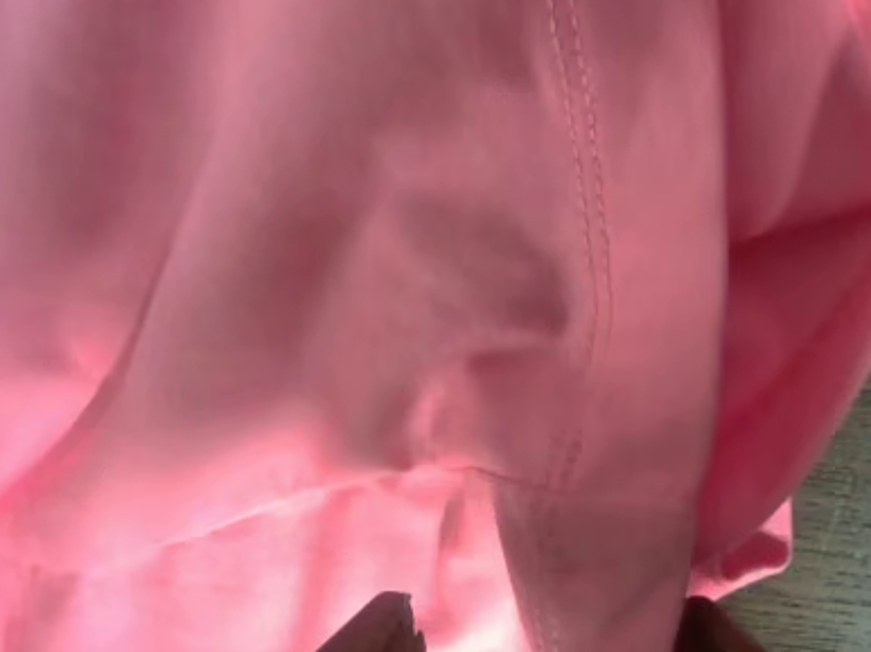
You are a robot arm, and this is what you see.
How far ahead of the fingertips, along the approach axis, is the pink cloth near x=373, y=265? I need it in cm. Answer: Counting only the direction the gripper points, the pink cloth near x=373, y=265 is ahead of the jaw tips by 3.7 centimetres.
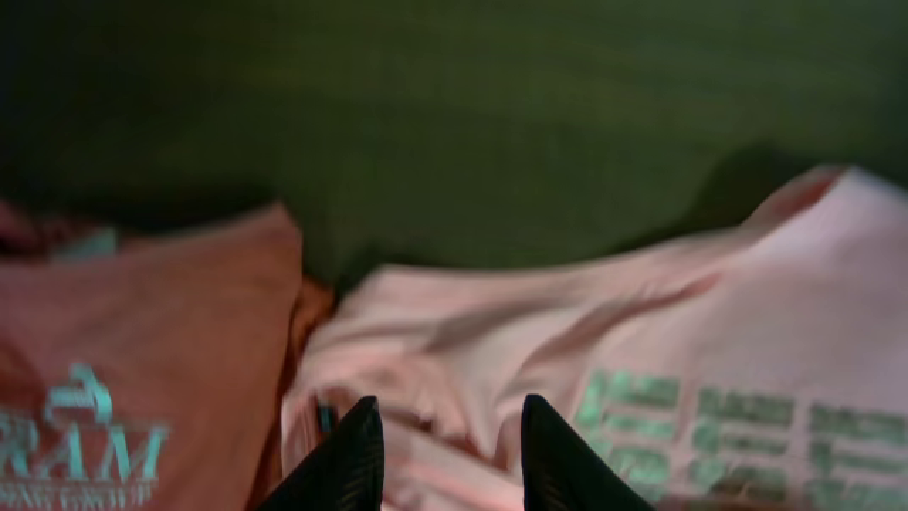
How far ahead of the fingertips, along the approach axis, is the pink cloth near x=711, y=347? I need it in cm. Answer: Counting only the direction the gripper points, the pink cloth near x=711, y=347 is ahead of the jaw tips by 16.8 centimetres.
